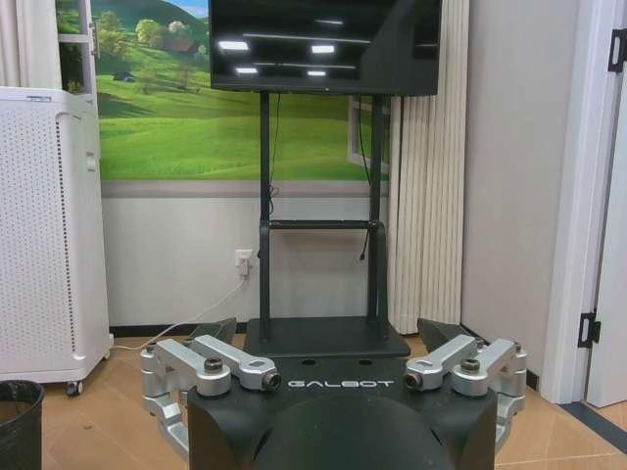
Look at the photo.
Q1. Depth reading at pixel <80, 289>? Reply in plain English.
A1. The range from the camera to pixel <80, 289> is 132 cm.

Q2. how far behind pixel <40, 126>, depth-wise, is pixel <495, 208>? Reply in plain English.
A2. The distance from the camera to pixel <495, 208> exceeds that to pixel <40, 126> by 43 cm.

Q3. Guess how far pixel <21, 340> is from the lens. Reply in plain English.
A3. In this image, the depth of pixel <21, 340> is roughly 129 cm.

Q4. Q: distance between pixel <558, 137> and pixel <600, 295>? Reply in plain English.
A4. The estimated distance from pixel <600, 295> to pixel <558, 137> is 56 cm.

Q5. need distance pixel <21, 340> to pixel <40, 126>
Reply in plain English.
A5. The segment joining pixel <21, 340> and pixel <40, 126> has a length of 72 cm.

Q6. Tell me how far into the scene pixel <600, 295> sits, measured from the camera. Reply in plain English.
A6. Pixel <600, 295> is at a depth of 130 cm.

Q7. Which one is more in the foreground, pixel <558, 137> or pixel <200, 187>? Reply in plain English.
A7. Between pixel <558, 137> and pixel <200, 187>, the one closer to the camera is pixel <558, 137>.

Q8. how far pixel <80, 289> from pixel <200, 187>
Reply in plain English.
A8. The segment joining pixel <80, 289> and pixel <200, 187> has a length of 70 cm.

